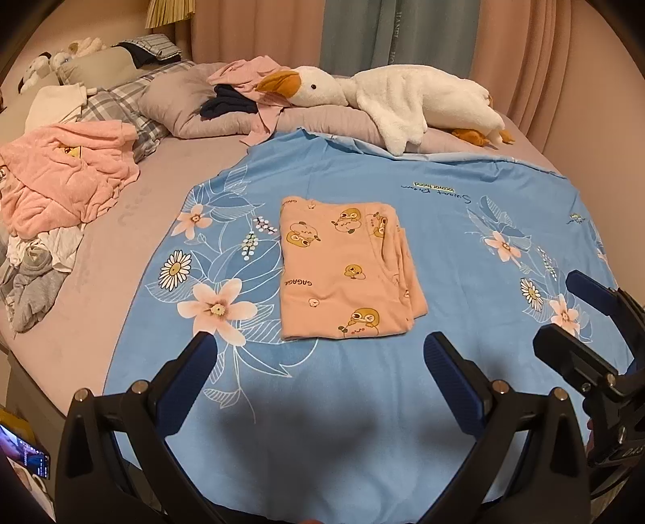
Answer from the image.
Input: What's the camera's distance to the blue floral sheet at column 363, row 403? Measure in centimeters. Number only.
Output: 22.7
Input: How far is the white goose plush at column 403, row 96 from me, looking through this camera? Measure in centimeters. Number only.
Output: 53.2
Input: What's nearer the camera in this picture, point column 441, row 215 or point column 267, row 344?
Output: point column 267, row 344
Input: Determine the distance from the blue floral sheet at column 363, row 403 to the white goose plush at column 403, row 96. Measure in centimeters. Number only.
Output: 69.6
